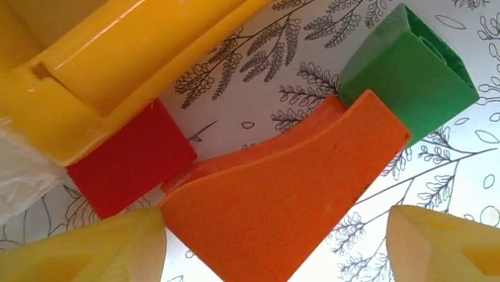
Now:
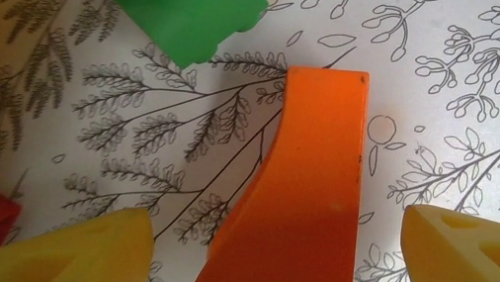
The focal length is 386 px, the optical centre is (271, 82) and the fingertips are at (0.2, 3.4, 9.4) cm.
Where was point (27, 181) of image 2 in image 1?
[210, 131]
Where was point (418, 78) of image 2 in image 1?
out of view
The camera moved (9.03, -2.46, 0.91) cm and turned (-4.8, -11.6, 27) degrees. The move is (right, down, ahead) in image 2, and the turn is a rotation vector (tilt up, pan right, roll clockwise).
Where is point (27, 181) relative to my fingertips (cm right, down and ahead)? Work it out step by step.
In image 1: (210, 131)
Lens distortion: small
With the camera's turn undone = (210, 131) rotated by (4.8, 11.6, -27) degrees = (307, 103)
Shift in x = 307 - 27 = 280 px
Pixels from centre = 307 - 271 = 36 px
Depth = (focal length * move right - pixels from centre * move ahead) / shift = (386 * 9.03 - 36 * 0.91) / 280 = (3485.58 - 32.76) / 280 = 3452.82 / 280 = 12.3 cm
Right of the camera = (x - centre x) * depth / focal length = (27 - 271) * 12.3 / 386 = -7.8 cm
Down from the camera = (y - centre y) * depth / focal length = (181 - 82) * 12.3 / 386 = 3.2 cm
From the fingertips = (right, down, depth) - fingertips = (-7.8, 3.2, 12.3) - (0.2, 3.4, 9.4) = (-8.0, -0.2, 2.9) cm
Between the fingers? no
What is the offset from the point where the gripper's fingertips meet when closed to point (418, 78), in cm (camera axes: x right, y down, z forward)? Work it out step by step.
In image 1: out of view, so can't triangulate
Estimated depth ~ 12.0 cm
Right of the camera = (x - centre x) * depth / focal length = (418 - 271) * 12.0 / 386 = 4.6 cm
Down from the camera = (y - centre y) * depth / focal length = (78 - 82) * 12.0 / 386 = -0.1 cm
From the fingertips = (right, down, depth) - fingertips = (4.6, -0.1, 12.0) - (0.2, 3.4, 9.4) = (4.4, -3.5, 2.6) cm
Between the fingers? no
